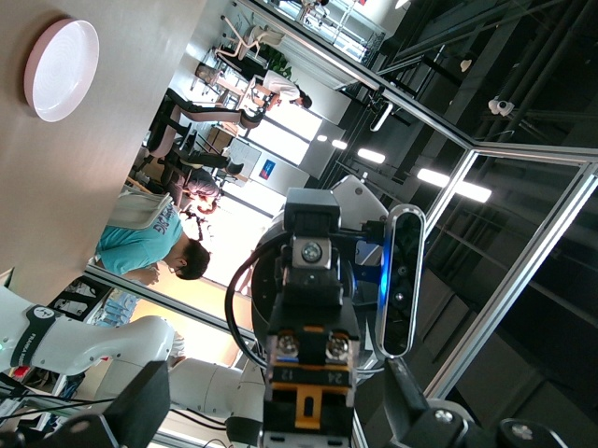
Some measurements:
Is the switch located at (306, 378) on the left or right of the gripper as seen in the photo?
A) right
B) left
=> A
